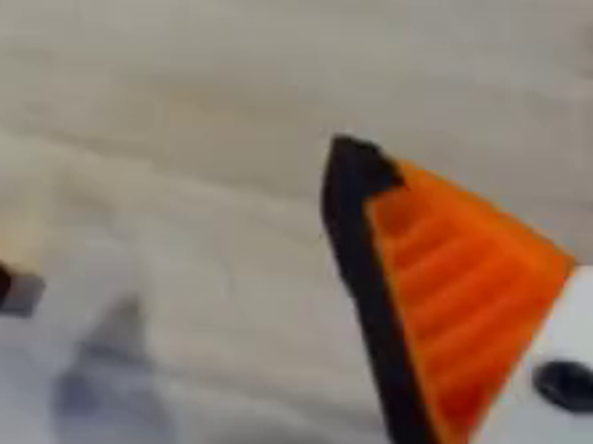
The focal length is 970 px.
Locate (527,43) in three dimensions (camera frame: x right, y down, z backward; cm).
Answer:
(10.4, -8.3, -47.4)

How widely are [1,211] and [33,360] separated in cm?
6.8

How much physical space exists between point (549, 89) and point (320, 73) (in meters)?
0.102

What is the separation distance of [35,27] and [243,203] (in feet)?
0.428

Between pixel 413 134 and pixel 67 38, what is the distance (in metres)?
0.166

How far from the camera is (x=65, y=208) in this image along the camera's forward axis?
17.07 inches

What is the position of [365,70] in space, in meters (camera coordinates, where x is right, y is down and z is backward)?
(0.031, -0.071, -0.463)

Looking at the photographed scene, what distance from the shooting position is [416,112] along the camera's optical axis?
46.1 centimetres

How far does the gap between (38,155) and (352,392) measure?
0.565ft

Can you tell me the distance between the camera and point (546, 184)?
461 millimetres

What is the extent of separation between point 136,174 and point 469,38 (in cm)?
16.7

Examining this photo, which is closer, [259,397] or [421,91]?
[259,397]

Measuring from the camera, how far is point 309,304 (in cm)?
43.8

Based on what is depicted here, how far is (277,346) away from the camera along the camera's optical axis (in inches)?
17.05

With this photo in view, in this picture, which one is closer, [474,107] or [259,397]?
[259,397]

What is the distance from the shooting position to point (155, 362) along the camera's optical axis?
0.426m

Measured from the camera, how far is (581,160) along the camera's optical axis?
1.526 feet

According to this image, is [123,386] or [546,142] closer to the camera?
[123,386]

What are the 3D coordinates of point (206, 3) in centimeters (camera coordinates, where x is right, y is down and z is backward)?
(-4.3, -10.4, -46.1)

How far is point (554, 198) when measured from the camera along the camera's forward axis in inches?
18.12

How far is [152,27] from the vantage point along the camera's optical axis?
1.496 feet
